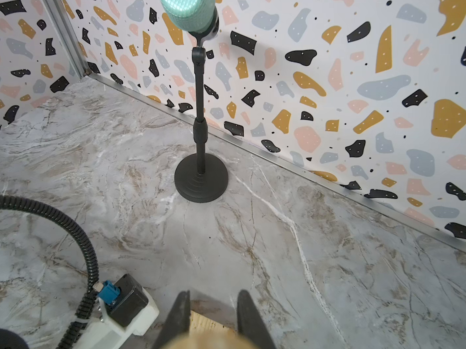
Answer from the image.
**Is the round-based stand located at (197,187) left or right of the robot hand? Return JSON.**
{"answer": "left"}

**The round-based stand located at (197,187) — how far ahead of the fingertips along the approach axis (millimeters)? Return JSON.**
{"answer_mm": 328}

